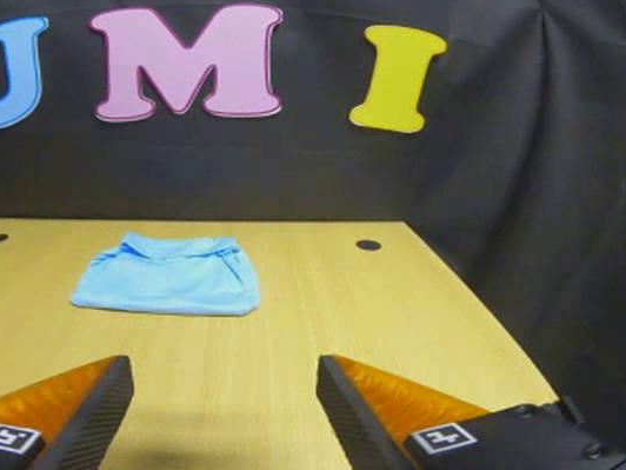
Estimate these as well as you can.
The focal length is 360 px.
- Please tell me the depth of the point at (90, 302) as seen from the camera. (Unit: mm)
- Estimated at 481 mm.
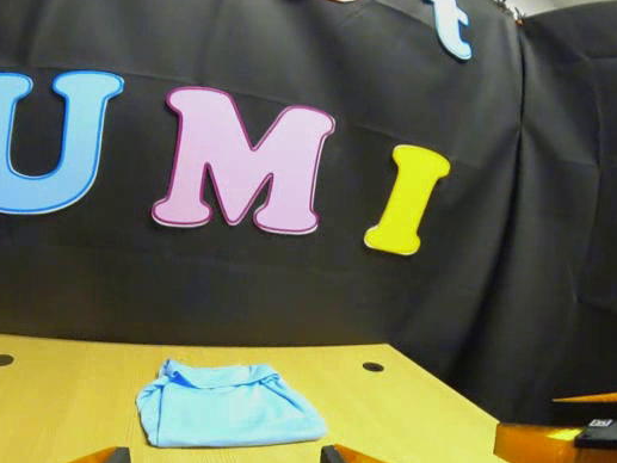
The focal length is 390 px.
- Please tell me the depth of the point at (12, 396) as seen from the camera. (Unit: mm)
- Estimated at 417 mm.
